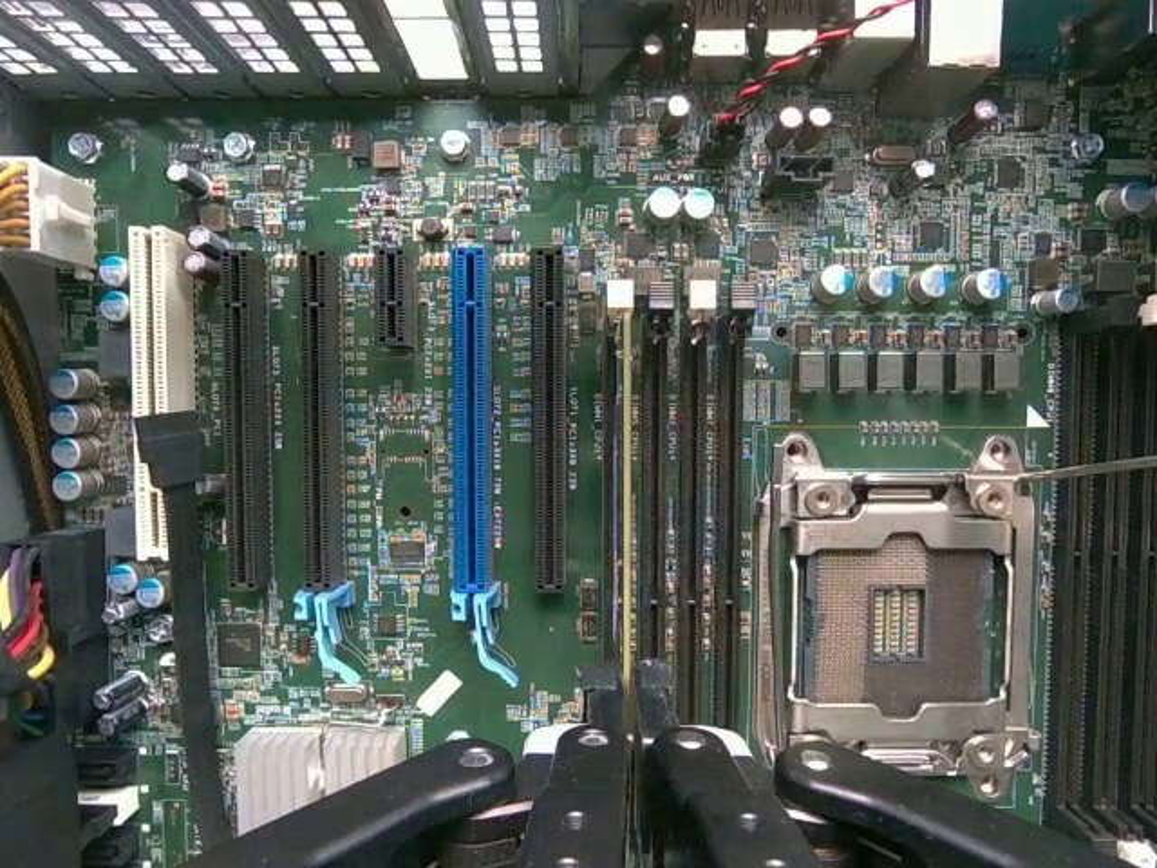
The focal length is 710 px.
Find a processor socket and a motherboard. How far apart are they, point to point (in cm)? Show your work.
Processor socket: pixel (893, 633), depth ≈ 19.4 cm
Motherboard: pixel (552, 378), depth ≈ 19.0 cm
Gap in the image plane ≈ 11.7 cm
Depth gap = 19.4 - 19.0 = 0.4 cm
Distance = √(gap in the image plane² + depth gap²) = √(11.7² + 0.4²) = 11.7 cm
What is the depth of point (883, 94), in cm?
18.5
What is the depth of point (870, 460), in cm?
19.4
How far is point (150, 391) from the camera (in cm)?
18.2
